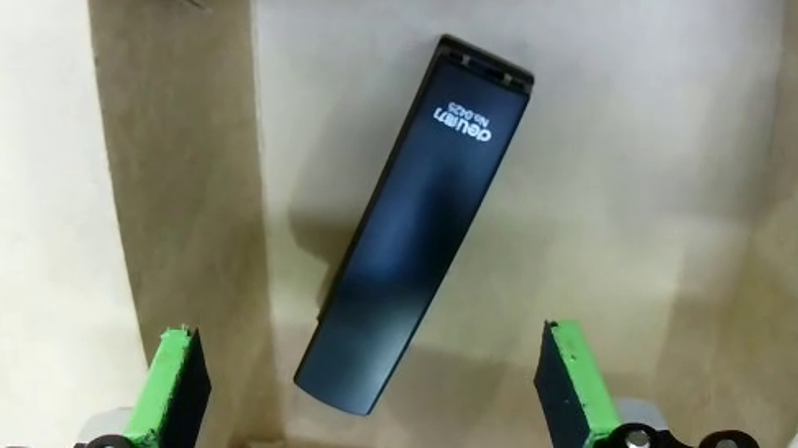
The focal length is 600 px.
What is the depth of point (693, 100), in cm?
17.1
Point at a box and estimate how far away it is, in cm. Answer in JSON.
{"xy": [669, 81], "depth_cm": 17.1}
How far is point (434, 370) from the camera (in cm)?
23.3
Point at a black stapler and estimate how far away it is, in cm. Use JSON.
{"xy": [414, 230], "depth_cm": 16.8}
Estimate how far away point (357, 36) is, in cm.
19.2
